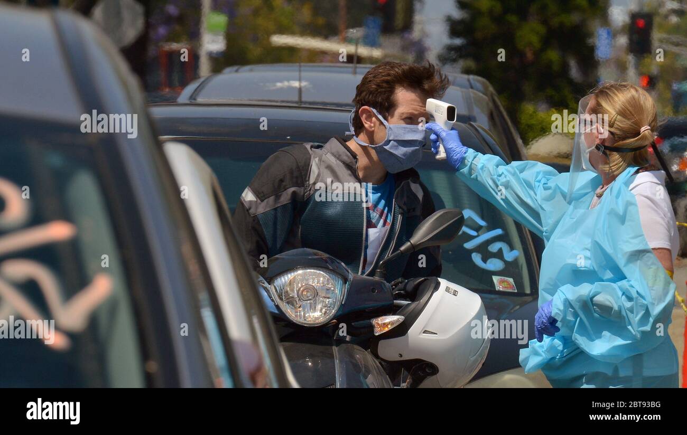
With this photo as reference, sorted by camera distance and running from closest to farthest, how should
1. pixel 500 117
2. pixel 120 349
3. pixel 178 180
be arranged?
pixel 120 349 → pixel 178 180 → pixel 500 117

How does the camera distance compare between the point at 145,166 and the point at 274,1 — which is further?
the point at 274,1

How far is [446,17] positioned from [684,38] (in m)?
5.16

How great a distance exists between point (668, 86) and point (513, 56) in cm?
328

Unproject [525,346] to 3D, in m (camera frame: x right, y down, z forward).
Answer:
(0.65, 0.46, 6.34)

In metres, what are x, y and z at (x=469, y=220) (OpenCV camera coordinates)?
(0.53, 0.01, 7.55)

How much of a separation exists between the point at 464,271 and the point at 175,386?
4.85 meters

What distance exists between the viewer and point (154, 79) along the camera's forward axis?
4078cm

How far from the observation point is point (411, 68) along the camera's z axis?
21.1 ft

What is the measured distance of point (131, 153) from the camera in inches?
100

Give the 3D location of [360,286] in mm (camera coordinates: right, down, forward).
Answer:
(44, 184, 4734)

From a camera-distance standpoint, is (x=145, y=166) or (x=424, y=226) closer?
(x=145, y=166)

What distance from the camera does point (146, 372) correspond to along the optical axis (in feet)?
7.93

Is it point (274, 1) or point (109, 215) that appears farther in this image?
point (274, 1)

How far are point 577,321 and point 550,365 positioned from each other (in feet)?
1.25

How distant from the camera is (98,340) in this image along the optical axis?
2469 millimetres

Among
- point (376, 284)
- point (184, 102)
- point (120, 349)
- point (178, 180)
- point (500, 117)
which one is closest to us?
point (120, 349)

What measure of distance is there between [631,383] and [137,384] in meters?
3.15

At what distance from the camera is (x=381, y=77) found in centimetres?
643

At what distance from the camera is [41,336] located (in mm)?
2488

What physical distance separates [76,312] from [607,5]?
3388cm

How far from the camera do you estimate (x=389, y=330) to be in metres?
5.01

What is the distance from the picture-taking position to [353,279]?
4.72 m
